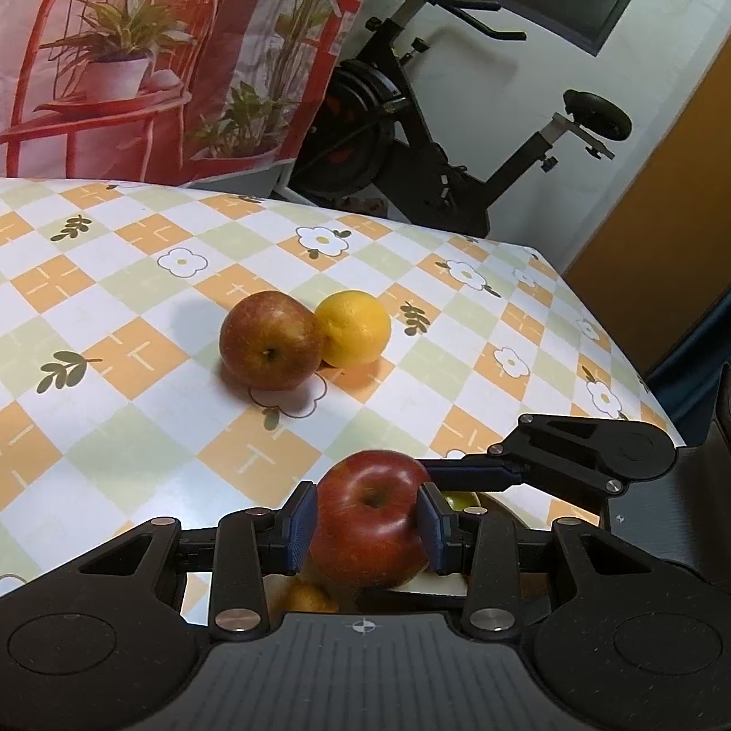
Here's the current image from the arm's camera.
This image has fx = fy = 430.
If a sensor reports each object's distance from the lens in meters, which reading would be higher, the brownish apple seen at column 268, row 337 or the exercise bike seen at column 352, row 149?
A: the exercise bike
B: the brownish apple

A

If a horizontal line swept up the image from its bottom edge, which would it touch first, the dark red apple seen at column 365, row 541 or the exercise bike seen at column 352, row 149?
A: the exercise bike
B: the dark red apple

B

